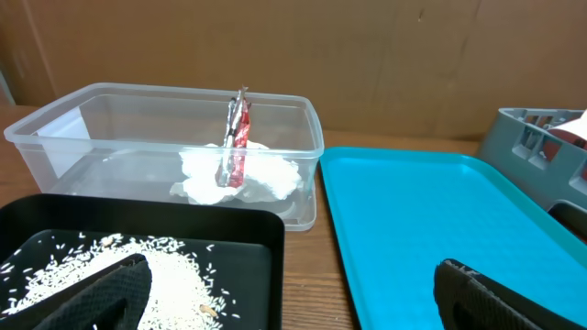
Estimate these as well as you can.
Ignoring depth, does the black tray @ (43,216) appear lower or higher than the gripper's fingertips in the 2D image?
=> higher
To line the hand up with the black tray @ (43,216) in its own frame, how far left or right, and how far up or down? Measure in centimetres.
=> 25.9 centimetres left, 10.9 centimetres down
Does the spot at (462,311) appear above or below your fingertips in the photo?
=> below
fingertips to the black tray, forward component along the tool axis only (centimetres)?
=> 17.9 centimetres
